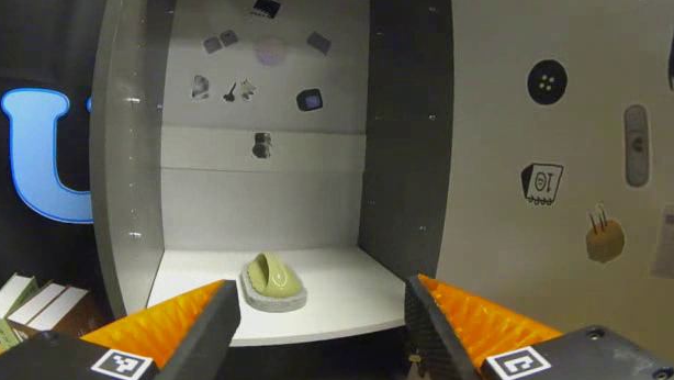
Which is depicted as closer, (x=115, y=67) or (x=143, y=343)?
(x=143, y=343)

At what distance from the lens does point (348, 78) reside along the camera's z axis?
2.044ft

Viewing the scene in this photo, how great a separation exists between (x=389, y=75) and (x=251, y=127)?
10.08 inches

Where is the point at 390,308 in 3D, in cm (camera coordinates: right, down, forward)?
(6.7, 17.3, 42.3)

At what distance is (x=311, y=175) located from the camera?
2.045 ft

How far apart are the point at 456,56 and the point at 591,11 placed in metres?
0.179

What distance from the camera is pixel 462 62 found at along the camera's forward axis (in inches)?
13.32

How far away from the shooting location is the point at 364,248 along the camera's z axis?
2.125 feet

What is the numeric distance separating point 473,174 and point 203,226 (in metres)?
0.447

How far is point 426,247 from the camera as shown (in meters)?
0.456

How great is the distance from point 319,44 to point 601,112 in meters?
0.515

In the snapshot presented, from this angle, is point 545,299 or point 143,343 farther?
point 545,299

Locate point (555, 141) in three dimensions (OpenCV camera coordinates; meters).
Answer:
(0.177, -0.035, 0.242)

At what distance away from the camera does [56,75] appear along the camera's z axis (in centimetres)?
49.3

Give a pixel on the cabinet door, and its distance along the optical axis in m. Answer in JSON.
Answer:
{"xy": [608, 79], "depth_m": 0.186}

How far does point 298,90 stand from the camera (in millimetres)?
599

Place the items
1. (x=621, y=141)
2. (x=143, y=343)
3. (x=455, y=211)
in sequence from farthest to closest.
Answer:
(x=455, y=211) → (x=621, y=141) → (x=143, y=343)

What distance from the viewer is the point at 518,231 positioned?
28.5 cm
